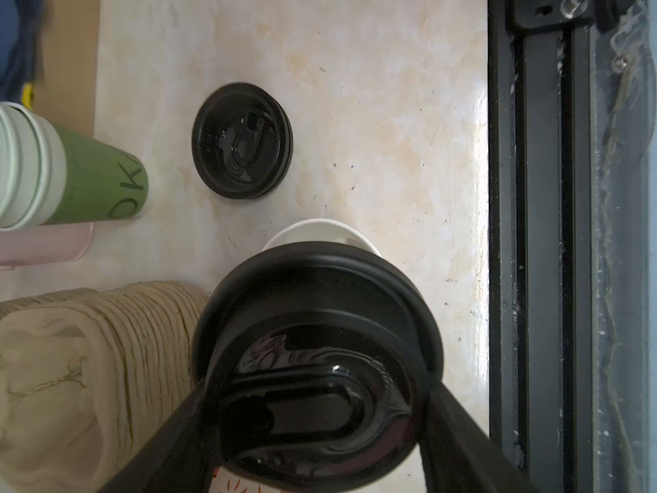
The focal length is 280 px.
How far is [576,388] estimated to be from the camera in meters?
0.221

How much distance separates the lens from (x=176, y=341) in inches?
7.75

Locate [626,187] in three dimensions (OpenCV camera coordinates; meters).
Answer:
(0.207, -0.039, 0.204)

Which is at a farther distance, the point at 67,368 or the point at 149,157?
the point at 149,157

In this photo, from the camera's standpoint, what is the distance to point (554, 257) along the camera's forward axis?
219 mm

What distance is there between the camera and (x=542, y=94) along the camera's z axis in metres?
0.215

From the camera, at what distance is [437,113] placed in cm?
23.1

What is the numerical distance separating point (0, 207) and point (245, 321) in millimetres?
215

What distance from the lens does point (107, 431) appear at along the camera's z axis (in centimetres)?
15.0

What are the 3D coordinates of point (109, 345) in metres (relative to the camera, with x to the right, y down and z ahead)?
(-0.126, 0.053, 0.153)

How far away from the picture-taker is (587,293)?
0.707 feet

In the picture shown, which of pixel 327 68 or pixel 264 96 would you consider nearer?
pixel 264 96

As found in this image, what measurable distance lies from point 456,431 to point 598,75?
0.859 ft

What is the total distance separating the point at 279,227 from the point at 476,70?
206mm

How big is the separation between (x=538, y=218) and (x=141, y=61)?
40.9 cm

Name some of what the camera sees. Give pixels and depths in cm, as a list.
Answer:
- black lid [315,307]: 7.4 cm

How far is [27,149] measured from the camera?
171mm

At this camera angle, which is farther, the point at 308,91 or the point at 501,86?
the point at 308,91
